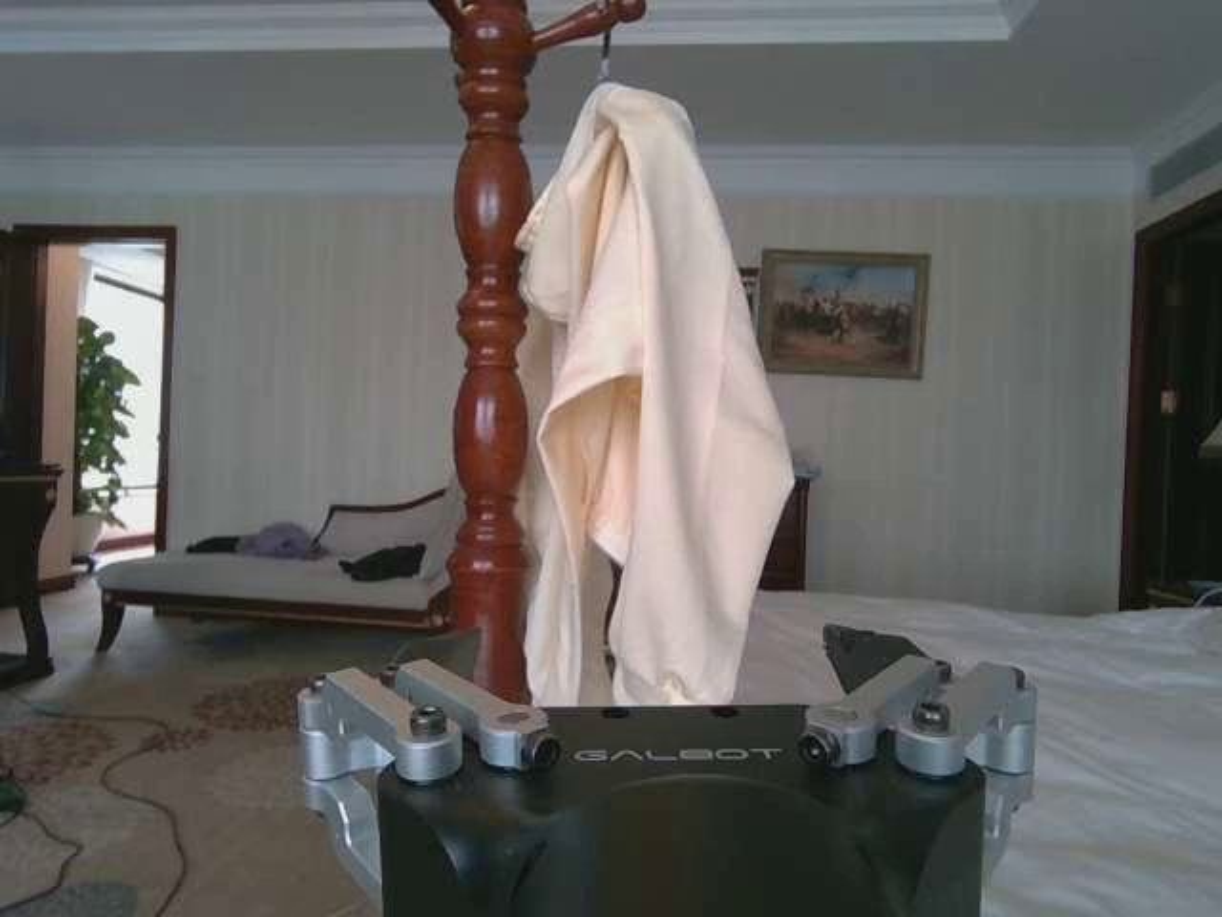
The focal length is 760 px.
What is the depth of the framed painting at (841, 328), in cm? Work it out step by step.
True size ≈ 60.1 cm
Edges: (840, 373), (845, 253)
Size in the image = √((845 - 840)² + (373 - 253)²) = 120 px
Depth = focal length × true size / size in the image = 760 × 60.1 / 120 = 380.6 cm
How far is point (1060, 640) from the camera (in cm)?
147.9
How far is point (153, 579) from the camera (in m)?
3.29
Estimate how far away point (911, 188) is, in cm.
372.7
